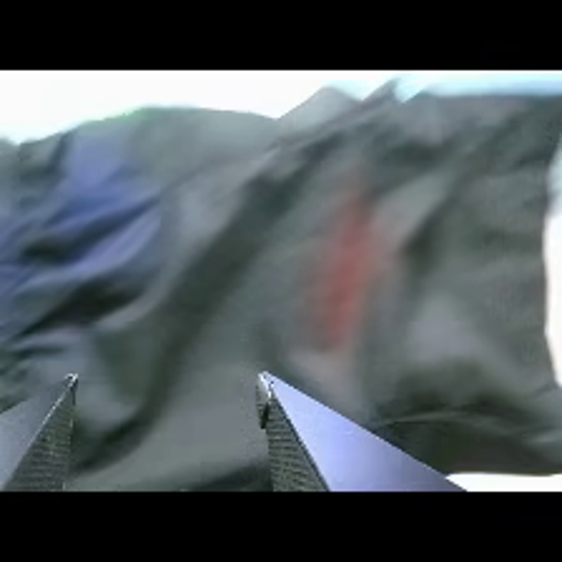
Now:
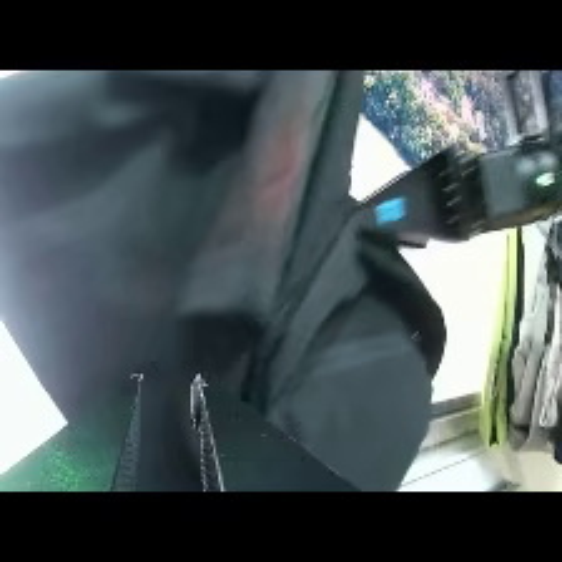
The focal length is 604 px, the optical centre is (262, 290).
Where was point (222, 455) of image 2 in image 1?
on the gripper
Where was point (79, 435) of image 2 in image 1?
on the gripper
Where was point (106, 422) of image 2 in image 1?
on the gripper
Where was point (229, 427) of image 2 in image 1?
on the gripper
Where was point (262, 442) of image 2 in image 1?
on the gripper
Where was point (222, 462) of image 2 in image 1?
on the gripper
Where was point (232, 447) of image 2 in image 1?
on the gripper
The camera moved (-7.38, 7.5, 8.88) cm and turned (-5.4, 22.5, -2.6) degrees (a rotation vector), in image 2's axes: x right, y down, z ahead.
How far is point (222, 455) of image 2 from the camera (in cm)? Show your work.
Match in image 1: it moves with the camera, so can't triangulate
Depth by eye ~ 12.2 cm
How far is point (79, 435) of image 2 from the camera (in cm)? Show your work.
Match in image 1: it moves with the camera, so can't triangulate
Depth by eye ~ 12.0 cm
